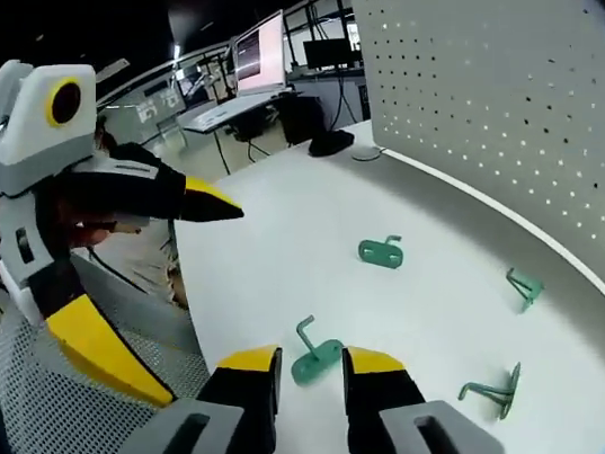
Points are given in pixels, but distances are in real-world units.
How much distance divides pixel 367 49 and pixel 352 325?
1.281ft

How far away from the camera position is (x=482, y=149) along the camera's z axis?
0.22m

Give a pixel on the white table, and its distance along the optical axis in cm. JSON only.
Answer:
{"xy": [272, 274], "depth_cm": 24.5}

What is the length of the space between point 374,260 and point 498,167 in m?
0.20

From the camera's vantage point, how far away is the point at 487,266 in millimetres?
185

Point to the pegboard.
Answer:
[498,95]

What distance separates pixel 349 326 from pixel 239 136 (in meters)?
3.70

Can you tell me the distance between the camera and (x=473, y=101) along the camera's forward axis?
200 mm

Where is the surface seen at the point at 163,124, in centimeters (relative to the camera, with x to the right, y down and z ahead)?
(-314.5, -235.2, 439.0)

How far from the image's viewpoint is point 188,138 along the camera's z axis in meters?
3.70

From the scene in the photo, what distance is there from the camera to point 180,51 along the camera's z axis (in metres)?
3.69

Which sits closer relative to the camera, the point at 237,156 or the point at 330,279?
the point at 330,279

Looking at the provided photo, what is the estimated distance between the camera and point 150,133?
14.107 ft

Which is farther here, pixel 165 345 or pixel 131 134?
pixel 131 134

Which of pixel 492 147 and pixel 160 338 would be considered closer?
pixel 160 338

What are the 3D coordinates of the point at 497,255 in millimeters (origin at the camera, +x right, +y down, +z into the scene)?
(206, 28, 189)

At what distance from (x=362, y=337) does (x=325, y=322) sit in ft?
0.11

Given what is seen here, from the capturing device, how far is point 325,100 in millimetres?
2244

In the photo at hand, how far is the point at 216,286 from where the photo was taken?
0.25 metres
